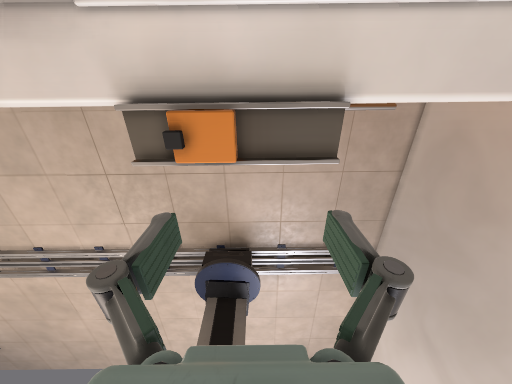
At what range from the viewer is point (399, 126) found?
1106 millimetres

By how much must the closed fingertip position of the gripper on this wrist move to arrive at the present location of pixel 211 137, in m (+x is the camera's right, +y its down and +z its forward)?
(-0.059, -0.098, 0.144)

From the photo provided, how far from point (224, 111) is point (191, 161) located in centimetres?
8.6

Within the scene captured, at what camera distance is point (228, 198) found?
130.4cm

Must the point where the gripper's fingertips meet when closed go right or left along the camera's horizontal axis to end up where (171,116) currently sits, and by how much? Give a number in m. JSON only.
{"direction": "left", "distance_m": 0.109}

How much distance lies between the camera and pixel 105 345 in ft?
6.81

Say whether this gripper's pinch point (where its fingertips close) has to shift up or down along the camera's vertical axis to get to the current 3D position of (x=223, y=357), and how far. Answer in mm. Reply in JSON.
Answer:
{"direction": "down", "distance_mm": 19}

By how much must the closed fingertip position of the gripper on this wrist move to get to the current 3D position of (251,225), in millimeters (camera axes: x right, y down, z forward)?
(-29, 210, 1266)

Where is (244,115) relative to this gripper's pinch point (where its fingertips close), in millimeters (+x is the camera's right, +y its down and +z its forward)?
(-14, -133, 156)

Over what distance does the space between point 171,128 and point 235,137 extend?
3.42 inches

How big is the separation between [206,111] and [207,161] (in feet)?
0.22

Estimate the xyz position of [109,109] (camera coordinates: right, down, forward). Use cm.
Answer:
(-77.0, -43.4, 105.9)

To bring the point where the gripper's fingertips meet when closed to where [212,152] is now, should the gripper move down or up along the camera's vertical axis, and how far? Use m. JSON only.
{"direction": "up", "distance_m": 0.079}

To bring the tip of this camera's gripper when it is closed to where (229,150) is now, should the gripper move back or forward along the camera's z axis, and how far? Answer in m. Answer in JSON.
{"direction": "forward", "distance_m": 0.152}

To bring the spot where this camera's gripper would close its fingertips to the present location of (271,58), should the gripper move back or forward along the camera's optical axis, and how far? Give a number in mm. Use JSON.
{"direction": "forward", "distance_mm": 132}

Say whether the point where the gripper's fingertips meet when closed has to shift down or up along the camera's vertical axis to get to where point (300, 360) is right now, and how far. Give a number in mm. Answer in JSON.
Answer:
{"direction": "down", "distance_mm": 19}

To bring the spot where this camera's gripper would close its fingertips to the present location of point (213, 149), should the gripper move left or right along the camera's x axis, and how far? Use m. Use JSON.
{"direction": "left", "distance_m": 0.058}

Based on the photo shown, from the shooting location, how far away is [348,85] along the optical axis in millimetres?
281

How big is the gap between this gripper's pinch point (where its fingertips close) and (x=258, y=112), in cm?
20.6

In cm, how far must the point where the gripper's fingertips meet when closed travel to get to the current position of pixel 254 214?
123.2
